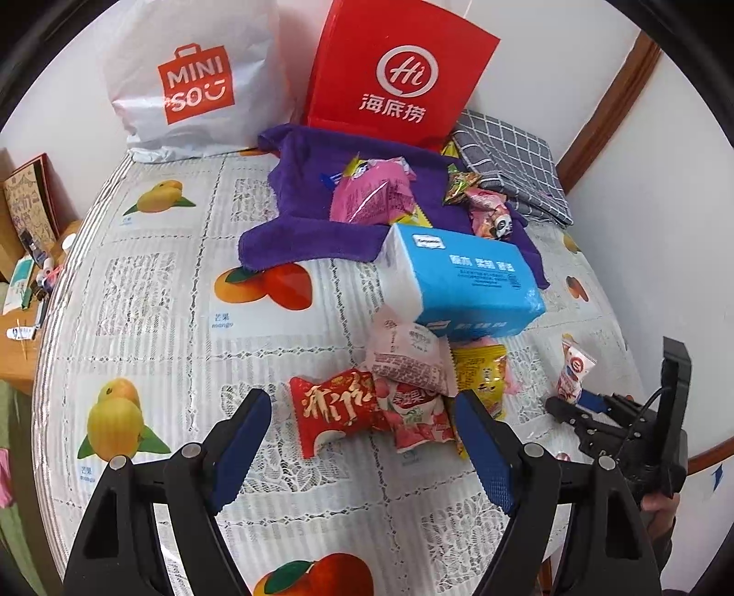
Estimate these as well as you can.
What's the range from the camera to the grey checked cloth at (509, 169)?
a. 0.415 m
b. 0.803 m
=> a. 0.415 m
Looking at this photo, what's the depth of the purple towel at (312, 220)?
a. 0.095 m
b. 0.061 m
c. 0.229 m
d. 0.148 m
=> c. 0.229 m
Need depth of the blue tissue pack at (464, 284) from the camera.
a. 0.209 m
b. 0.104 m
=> a. 0.209 m
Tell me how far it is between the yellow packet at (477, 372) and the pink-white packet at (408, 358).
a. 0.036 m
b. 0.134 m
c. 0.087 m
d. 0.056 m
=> d. 0.056 m
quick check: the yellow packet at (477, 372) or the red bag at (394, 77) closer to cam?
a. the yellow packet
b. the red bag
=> a. the yellow packet
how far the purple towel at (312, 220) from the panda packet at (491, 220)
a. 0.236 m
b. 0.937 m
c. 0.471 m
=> a. 0.236 m
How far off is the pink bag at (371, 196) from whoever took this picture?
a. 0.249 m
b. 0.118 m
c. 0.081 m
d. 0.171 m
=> a. 0.249 m
